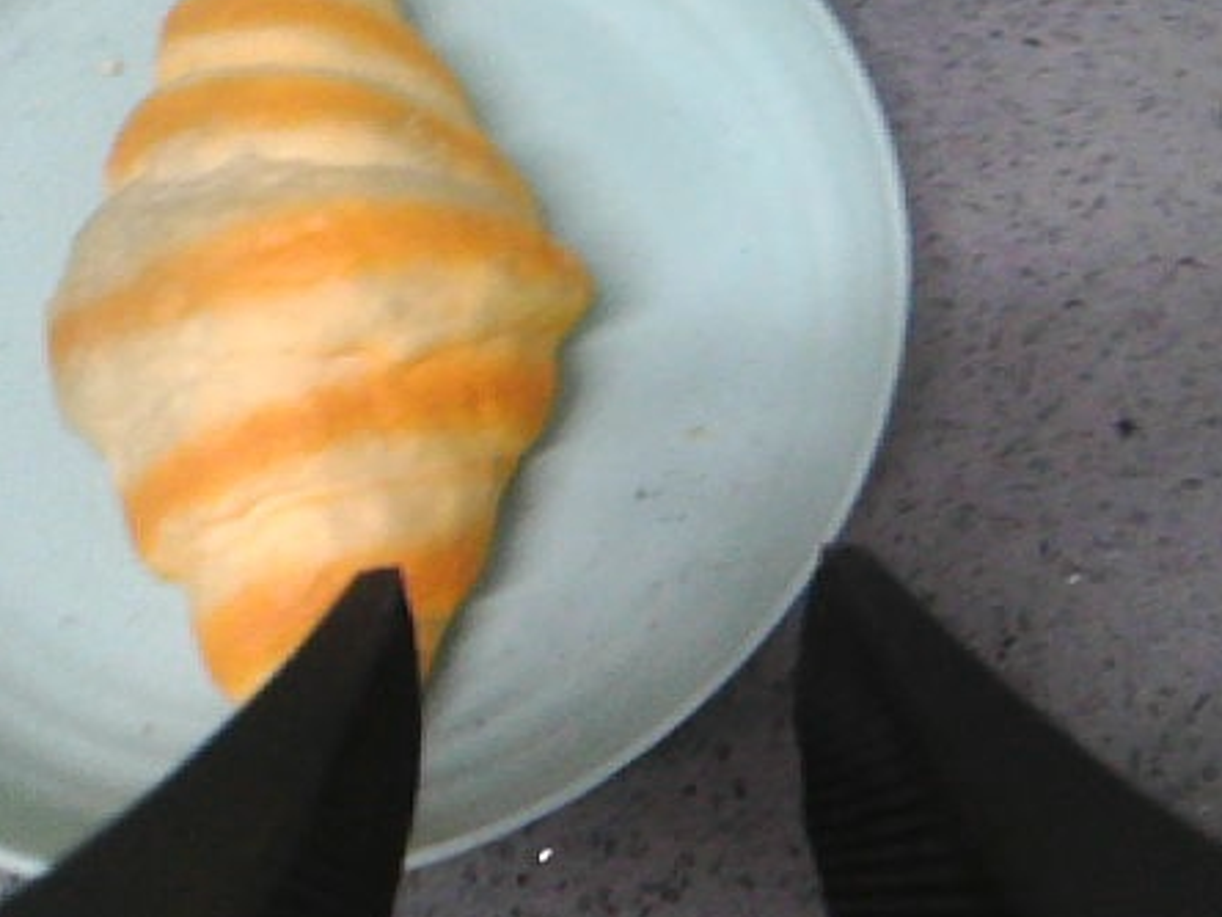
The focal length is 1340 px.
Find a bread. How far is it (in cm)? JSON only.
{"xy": [312, 348], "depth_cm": 19.5}
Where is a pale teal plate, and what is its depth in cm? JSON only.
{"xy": [689, 72], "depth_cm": 26.5}
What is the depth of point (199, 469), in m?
0.195
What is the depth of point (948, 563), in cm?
23.3
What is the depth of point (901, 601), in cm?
10.3
